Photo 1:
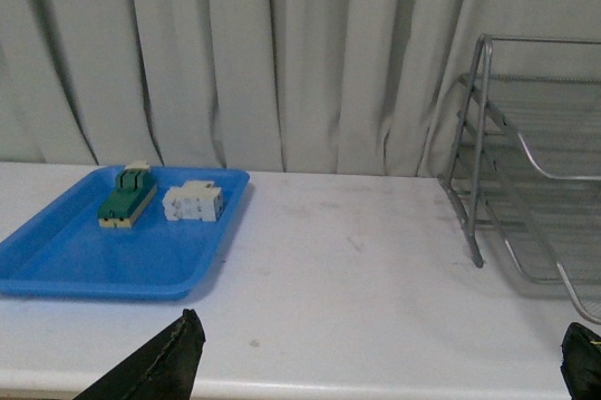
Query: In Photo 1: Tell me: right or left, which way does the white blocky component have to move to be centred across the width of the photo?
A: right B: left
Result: A
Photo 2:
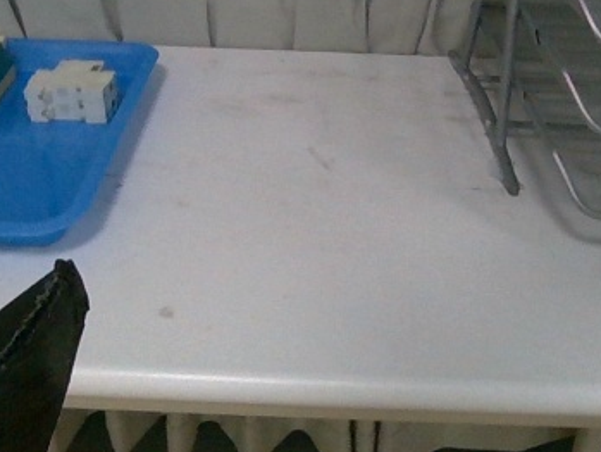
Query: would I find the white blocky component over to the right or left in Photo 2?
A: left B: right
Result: A
